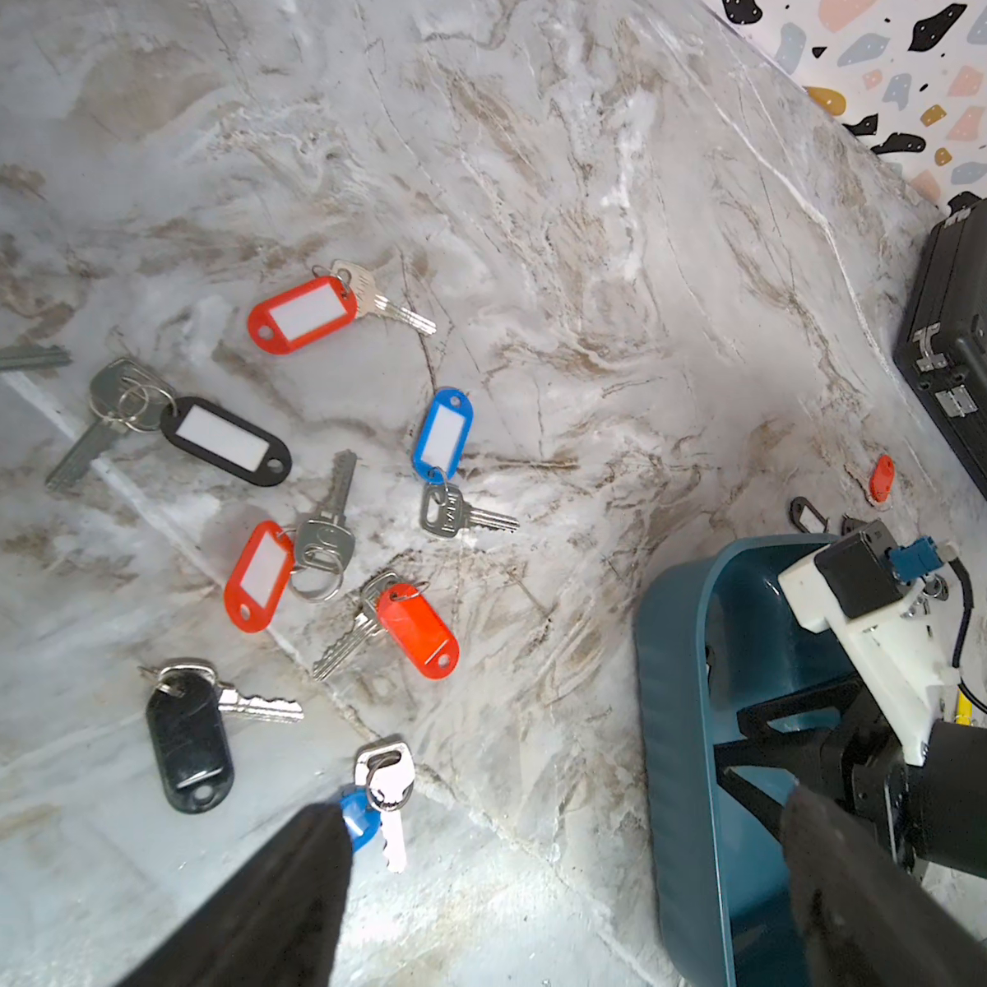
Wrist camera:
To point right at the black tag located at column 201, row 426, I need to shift 14.6 cm left and 1.7 cm up.
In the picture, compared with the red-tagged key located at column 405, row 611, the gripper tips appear lower.
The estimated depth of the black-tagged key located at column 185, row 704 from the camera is 20.7 cm.
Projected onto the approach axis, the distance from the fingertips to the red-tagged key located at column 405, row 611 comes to 14.4 cm.
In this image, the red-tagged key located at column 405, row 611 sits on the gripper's left.
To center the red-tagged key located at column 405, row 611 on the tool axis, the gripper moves 7.4 cm left and 6.3 cm down.
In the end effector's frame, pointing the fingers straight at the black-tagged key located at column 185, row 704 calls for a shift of 14.3 cm left and 6.5 cm down.
